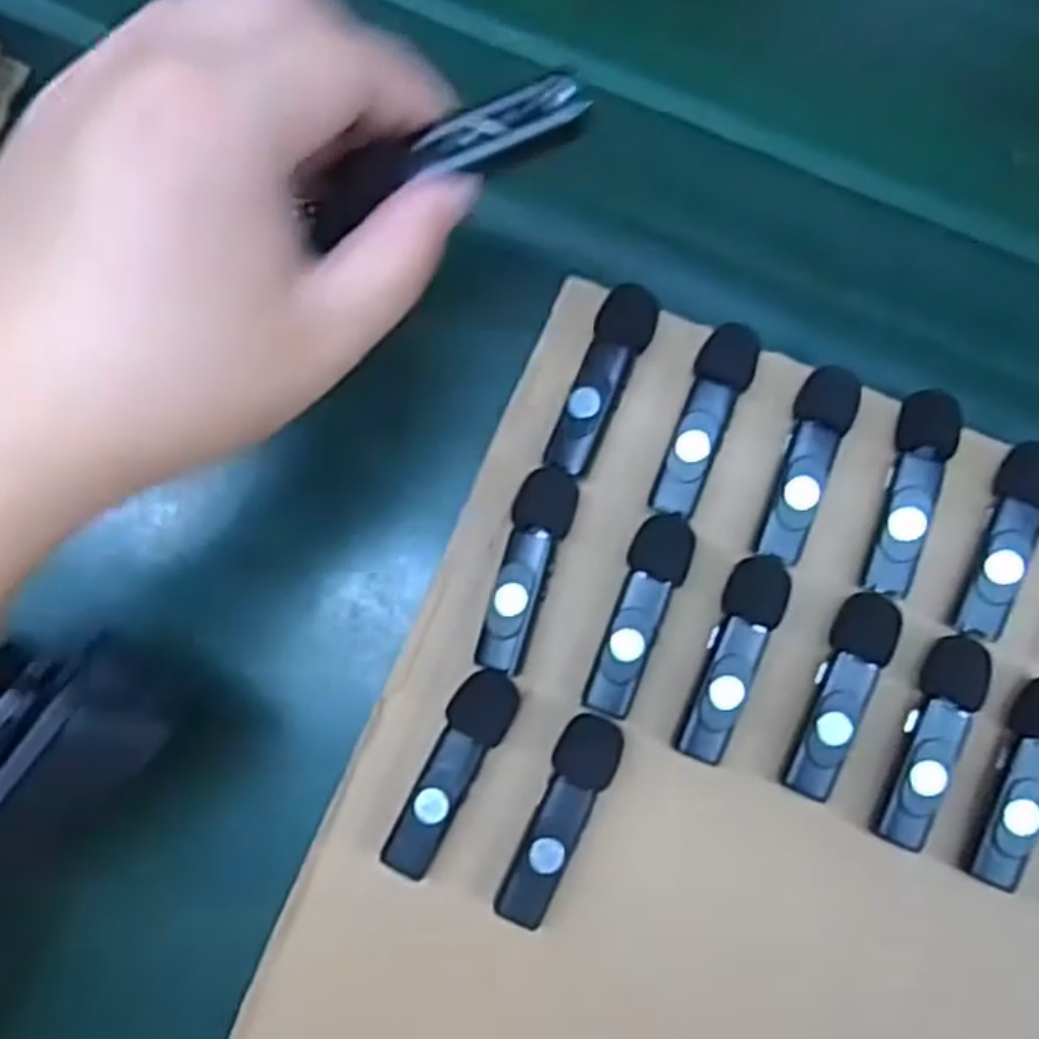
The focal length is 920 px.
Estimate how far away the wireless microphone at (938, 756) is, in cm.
28.2
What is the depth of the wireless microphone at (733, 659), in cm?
28.8
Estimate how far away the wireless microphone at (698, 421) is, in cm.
29.8
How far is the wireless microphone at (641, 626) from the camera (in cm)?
29.1
